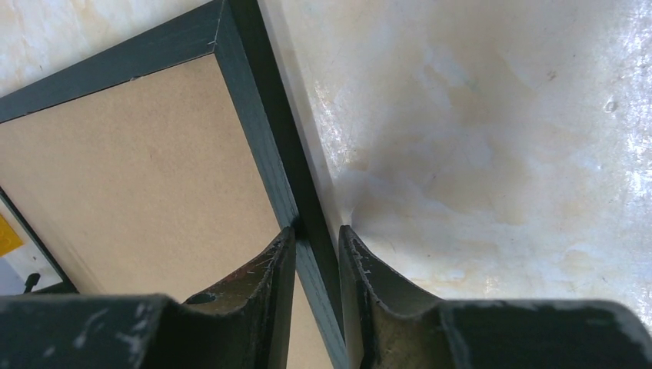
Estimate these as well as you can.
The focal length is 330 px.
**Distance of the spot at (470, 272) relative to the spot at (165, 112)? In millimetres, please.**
160 millimeters

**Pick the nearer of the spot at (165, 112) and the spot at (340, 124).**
the spot at (340, 124)

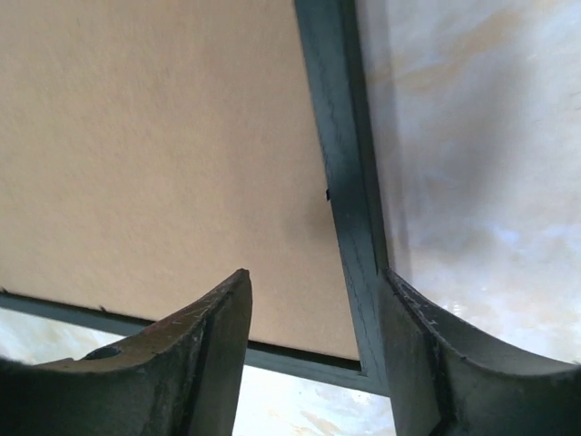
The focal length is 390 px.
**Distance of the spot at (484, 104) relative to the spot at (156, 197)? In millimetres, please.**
154 millimeters

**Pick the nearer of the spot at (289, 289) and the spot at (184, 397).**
the spot at (184, 397)

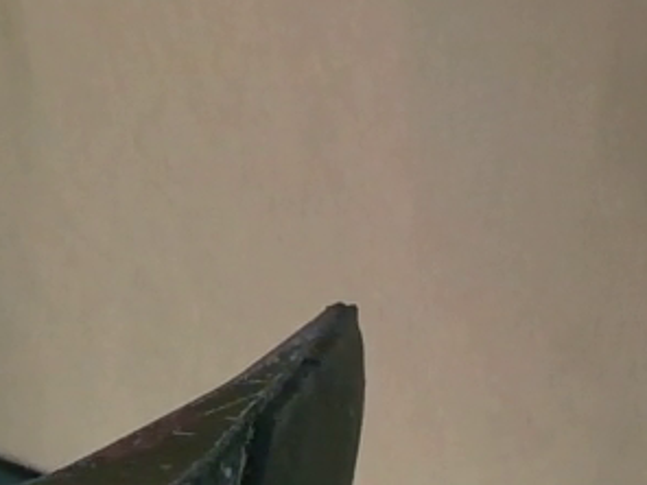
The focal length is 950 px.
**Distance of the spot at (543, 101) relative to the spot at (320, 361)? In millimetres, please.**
120 millimeters

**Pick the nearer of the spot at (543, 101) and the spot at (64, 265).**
the spot at (543, 101)

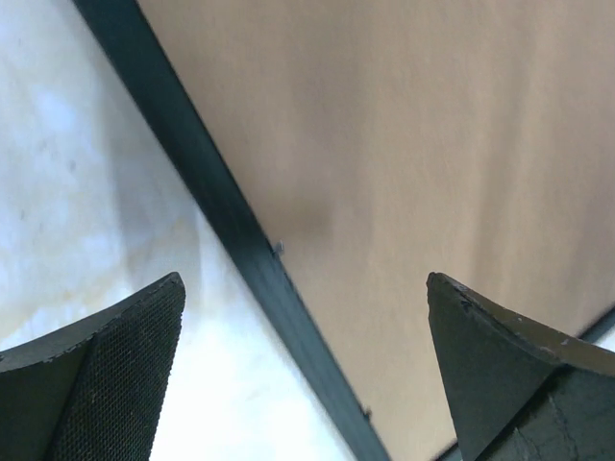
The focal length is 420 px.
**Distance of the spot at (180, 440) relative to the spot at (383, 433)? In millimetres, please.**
122 millimeters

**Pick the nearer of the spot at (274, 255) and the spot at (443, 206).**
the spot at (274, 255)

